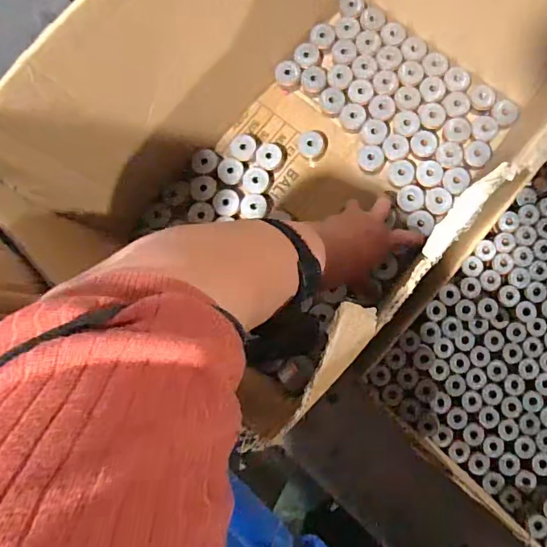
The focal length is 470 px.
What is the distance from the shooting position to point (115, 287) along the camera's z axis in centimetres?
22.9

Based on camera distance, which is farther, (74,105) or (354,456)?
(354,456)

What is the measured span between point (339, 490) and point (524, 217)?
0.394 meters

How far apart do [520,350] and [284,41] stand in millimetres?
486

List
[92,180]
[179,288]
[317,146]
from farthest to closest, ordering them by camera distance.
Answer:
1. [317,146]
2. [92,180]
3. [179,288]

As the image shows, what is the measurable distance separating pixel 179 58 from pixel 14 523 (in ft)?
1.567

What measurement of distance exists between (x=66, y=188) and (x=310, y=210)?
283mm

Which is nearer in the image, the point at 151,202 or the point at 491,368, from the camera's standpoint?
the point at 491,368

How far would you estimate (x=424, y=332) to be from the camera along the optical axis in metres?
0.490

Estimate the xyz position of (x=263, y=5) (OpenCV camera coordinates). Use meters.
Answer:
(-0.006, -0.310, 0.534)

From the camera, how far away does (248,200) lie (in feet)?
2.033

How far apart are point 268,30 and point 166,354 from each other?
0.506 m

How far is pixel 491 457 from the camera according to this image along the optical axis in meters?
0.482

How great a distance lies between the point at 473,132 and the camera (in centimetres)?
56.7

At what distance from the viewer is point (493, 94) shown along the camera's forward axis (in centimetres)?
57.1

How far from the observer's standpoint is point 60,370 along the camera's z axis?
0.579ft

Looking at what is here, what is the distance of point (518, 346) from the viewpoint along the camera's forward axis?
1.591 feet

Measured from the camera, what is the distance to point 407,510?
21.80 inches

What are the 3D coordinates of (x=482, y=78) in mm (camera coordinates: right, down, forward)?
(283, -262, 572)

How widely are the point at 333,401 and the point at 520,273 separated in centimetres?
28.1

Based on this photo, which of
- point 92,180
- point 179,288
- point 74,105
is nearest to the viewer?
point 179,288

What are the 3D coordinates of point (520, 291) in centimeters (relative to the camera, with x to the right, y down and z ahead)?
(27.5, 2.0, 47.3)
